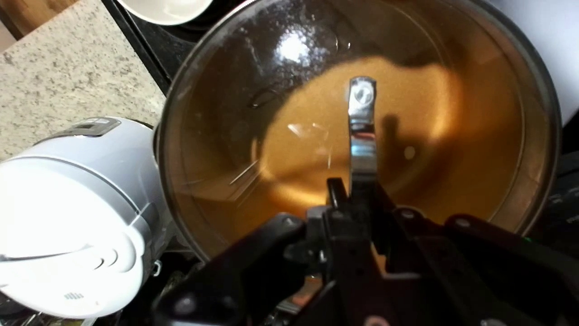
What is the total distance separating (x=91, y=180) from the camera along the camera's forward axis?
1.413ft

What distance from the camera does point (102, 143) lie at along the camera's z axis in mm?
500

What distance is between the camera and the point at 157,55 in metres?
0.53

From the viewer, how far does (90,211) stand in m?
0.42

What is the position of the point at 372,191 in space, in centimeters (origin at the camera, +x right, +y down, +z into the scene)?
(3.6, 1.2, 14.9)

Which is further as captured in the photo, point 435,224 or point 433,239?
point 435,224

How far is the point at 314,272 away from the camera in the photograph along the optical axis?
12.6 centimetres

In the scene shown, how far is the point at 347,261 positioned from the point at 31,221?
48.8 cm

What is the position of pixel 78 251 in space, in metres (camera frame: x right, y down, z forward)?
(-0.280, 0.114, 0.435)

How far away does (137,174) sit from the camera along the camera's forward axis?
1.650 feet

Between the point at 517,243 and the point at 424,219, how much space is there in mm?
29

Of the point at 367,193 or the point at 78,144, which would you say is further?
the point at 78,144

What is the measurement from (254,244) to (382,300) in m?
0.05

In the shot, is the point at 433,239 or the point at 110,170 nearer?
the point at 433,239

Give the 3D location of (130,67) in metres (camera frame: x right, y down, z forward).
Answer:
(-0.282, -0.169, 0.579)

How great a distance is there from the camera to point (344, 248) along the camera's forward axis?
0.325 ft

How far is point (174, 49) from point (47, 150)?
0.754 feet

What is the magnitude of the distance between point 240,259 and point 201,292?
0.02m

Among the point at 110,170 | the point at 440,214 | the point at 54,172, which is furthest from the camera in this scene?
the point at 110,170

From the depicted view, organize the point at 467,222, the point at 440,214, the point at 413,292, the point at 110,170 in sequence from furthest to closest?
the point at 110,170, the point at 440,214, the point at 467,222, the point at 413,292

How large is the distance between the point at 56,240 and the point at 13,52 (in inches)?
14.63

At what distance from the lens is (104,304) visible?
0.48 m

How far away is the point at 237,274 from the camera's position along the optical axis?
0.09 metres
